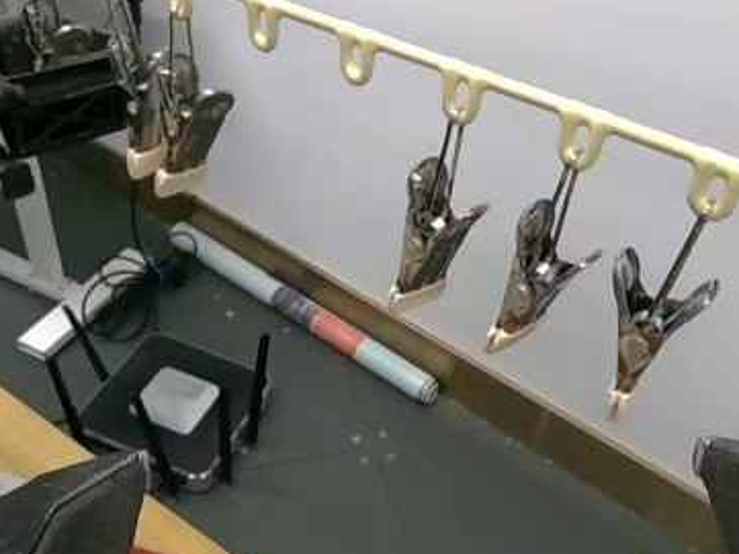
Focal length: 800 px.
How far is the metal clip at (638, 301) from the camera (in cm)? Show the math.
Real span ≈ 2.1 cm
Edge pixels: (612, 279), (674, 330)
Span in the image = sqrt((674 - 612)^2 + (330 - 279)^2) = 80 px
Distance from the camera = focal length * real span / span in the image = 800 * 2.1 / 80 = 21.0 cm
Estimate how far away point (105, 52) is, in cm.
27.7
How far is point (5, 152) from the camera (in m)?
0.264
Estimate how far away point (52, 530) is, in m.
0.075
